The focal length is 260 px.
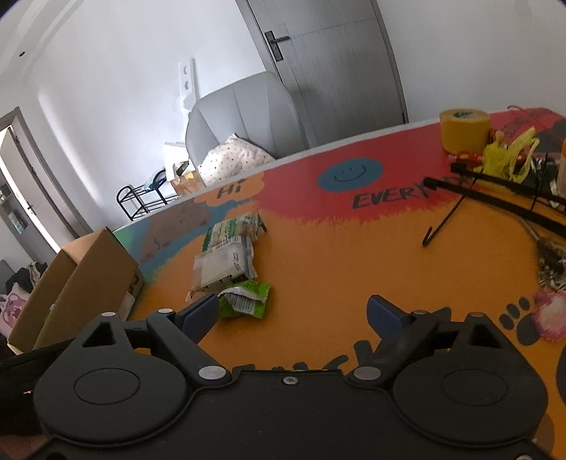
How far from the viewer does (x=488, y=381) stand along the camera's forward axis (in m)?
0.043

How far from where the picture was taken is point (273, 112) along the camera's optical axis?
0.917m

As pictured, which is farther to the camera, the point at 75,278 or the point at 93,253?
the point at 93,253

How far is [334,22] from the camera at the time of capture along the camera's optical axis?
1.329 metres

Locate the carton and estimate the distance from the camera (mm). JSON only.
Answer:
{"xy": [85, 283], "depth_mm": 237}

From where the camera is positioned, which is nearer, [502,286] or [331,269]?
[502,286]

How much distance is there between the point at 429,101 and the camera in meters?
1.203

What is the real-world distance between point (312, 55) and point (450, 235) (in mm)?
1762

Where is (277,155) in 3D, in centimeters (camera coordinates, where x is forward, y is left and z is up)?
(100.3, 5.2, 30.4)

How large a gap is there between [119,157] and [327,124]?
73.51 inches

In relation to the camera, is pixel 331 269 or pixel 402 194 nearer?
pixel 331 269

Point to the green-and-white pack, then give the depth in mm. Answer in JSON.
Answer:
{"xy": [237, 225], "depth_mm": 318}

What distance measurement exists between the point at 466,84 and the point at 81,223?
339.8cm

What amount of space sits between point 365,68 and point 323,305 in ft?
6.063

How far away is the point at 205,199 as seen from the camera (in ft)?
1.600

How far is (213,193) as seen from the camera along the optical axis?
0.495 m

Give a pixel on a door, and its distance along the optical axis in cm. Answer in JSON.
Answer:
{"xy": [329, 63], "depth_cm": 153.1}

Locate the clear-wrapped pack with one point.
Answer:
(226, 265)

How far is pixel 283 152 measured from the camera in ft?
3.200

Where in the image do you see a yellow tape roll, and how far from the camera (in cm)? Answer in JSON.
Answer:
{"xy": [463, 128], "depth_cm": 27.5}

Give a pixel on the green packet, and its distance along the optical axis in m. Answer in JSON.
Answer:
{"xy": [248, 298], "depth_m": 0.225}

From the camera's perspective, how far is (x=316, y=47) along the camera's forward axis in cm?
146.2

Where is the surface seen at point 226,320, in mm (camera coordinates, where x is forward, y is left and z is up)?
(239, 62, -84)
